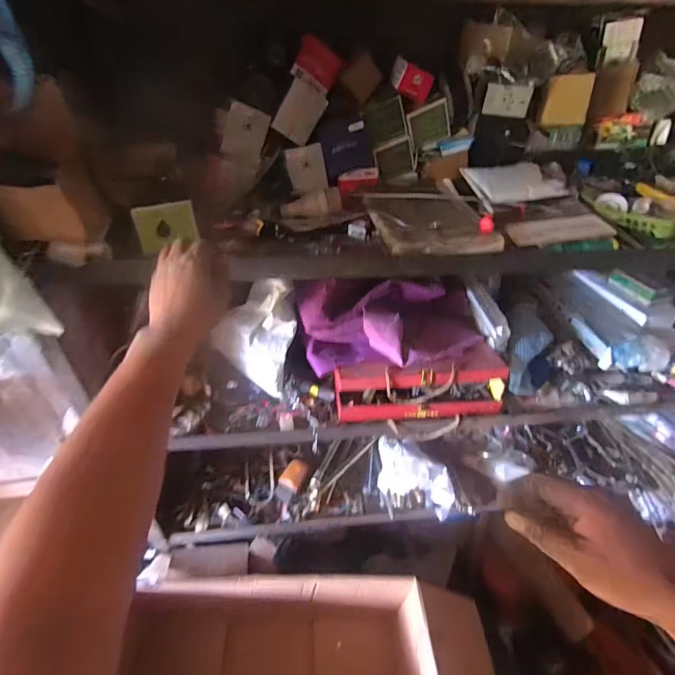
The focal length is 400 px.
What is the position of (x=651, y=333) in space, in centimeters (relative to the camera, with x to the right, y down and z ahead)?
(79.2, -1.1, 100.1)

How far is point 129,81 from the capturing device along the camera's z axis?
2.535 feet

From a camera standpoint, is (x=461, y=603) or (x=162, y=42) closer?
(x=162, y=42)

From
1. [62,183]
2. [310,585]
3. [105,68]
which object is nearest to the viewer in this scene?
[62,183]

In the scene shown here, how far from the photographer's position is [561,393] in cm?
97.2

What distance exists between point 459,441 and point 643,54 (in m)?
1.059

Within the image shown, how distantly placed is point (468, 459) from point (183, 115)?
116.9cm

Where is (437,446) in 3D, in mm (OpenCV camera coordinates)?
(313, 342, 1245)

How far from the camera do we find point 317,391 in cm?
88.3

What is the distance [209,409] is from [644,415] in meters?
1.389

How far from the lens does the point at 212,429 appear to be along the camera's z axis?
836 mm

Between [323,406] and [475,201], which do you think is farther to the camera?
[323,406]

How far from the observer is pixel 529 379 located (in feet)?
3.075

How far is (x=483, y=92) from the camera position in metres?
0.776

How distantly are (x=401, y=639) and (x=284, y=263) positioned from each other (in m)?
0.994

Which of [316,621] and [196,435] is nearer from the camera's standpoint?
[196,435]

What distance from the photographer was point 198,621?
99.3 cm

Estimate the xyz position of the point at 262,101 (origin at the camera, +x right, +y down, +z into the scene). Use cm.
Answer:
(-16.4, -51.6, 86.6)

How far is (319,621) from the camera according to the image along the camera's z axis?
40.57 inches

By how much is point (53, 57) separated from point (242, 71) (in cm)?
34.0

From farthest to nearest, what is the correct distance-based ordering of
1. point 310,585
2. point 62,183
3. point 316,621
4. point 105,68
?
point 316,621 → point 310,585 → point 105,68 → point 62,183

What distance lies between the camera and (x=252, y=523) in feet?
3.504

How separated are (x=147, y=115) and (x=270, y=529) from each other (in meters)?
1.029
